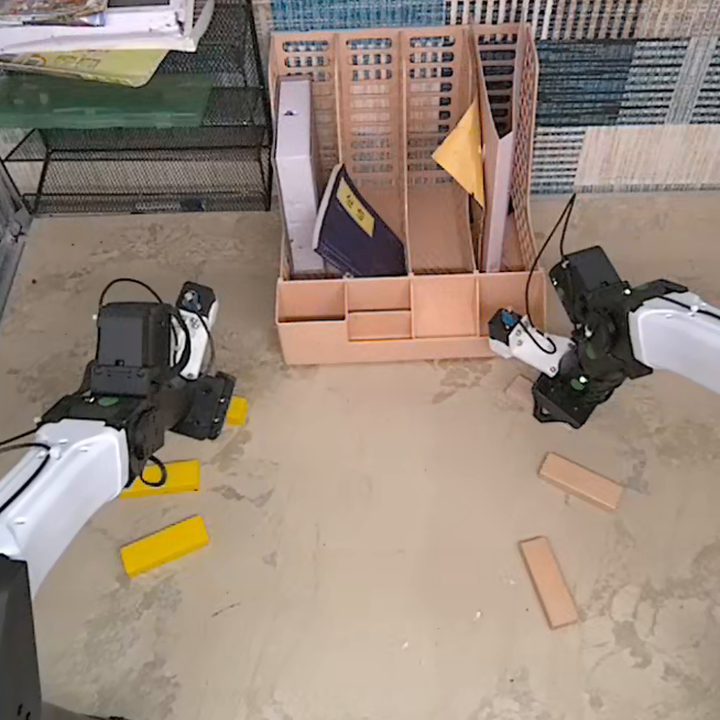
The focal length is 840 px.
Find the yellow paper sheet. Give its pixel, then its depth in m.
(462, 151), 0.923 m
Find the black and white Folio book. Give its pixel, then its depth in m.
(153, 8), 0.806 m
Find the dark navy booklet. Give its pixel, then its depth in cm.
(346, 217), 105.3 cm
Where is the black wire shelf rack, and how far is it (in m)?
(191, 127), 0.959 m
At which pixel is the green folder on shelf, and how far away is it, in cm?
(177, 100), 106.0 cm
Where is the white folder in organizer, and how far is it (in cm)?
(296, 142), 100.2 cm
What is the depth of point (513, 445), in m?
0.985
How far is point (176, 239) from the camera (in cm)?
119.7
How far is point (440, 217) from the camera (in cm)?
124.4
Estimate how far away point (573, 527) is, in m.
0.924
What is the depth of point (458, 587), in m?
0.879
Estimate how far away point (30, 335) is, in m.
1.096
